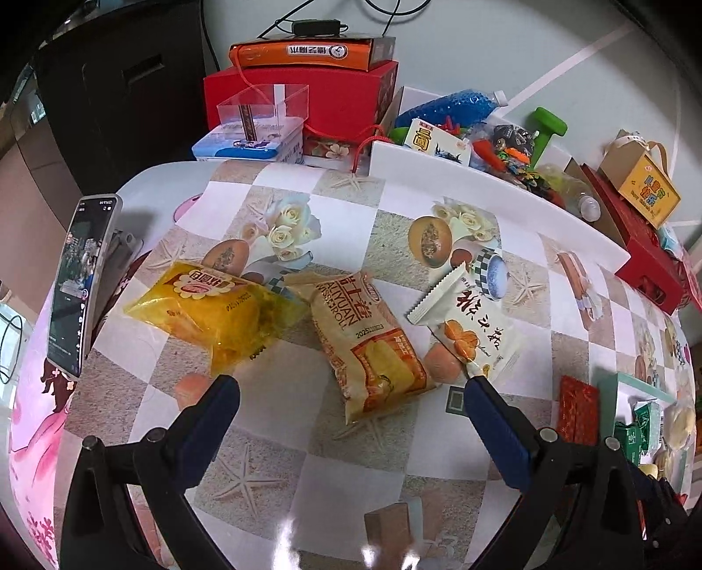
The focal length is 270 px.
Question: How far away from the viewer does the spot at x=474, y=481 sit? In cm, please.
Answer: 13.9cm

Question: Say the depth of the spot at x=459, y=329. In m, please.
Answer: 0.171m

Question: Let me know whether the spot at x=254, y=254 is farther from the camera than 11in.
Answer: no

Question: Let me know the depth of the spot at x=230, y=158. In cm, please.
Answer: 29.7cm

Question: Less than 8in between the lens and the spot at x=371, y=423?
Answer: yes

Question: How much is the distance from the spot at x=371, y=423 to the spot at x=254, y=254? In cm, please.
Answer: 15.7cm

